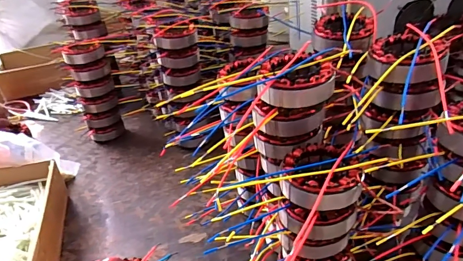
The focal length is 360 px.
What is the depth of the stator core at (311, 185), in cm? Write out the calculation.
Edge pixels: (280, 181), (360, 181)
Actual size ≈ 8.7 cm
Size in pixels = 360 − 280 = 80 px
Depth = focal length × actual size ÷ size in pixels = 360 × 8.7 ÷ 80 = 39.1 cm
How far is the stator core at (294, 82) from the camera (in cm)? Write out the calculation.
Edge pixels: (257, 86), (334, 86)
Actual size ≈ 8.9 cm
Size in pixels = 334 − 257 = 77 px
Depth = focal length × actual size ÷ size in pixels = 360 × 8.9 ÷ 77 = 41.6 cm
